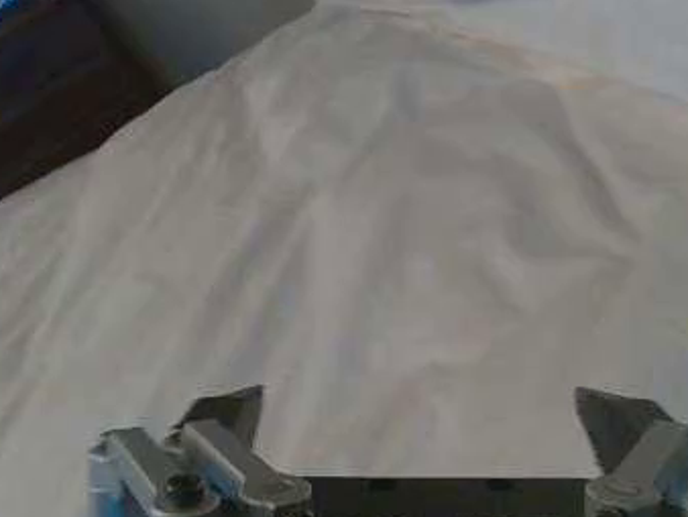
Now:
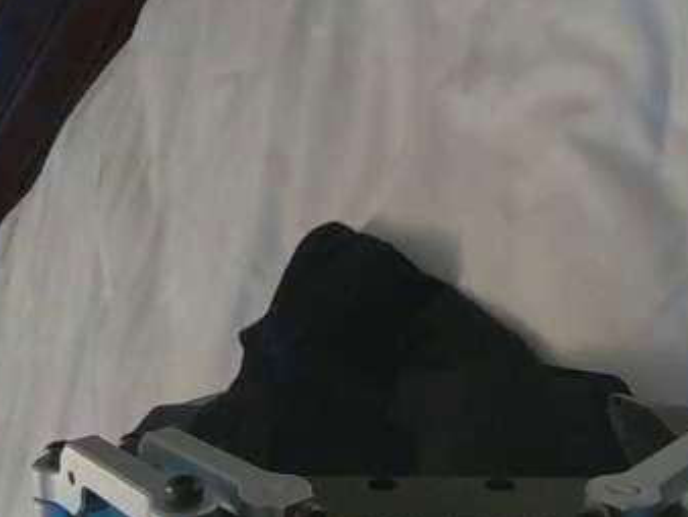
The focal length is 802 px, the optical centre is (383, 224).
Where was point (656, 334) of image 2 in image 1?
out of view
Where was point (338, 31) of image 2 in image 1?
[270, 305]
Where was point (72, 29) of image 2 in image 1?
[50, 101]
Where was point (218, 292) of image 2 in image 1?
out of view
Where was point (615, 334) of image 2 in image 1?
out of view
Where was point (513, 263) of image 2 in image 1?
out of view
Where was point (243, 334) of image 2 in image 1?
out of view
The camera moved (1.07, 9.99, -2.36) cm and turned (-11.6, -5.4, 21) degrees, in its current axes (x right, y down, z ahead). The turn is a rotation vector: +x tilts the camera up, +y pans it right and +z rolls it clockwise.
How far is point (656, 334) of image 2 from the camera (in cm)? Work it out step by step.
Match in image 1: out of view, so can't triangulate
Depth ≈ 26.0 cm
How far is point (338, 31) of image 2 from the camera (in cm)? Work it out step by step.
Match in image 1: (270, 305)
Lens distortion: small
With the camera's turn undone = (270, 305) rotated by (11.6, 5.4, -21) degrees = (352, 167)
Shift in y = 167 − 31 = 136 px
Pixels from centre = 167 − 224 = -57 px
Depth = (focal length × move down − pixels from centre × move ahead) ÷ shift = (802 × 9.99 − (-57) × (-2.36)) ÷ 136 = (8011.98 − 134.52) ÷ 136 = 7877.46 ÷ 136 = 57.9 cm
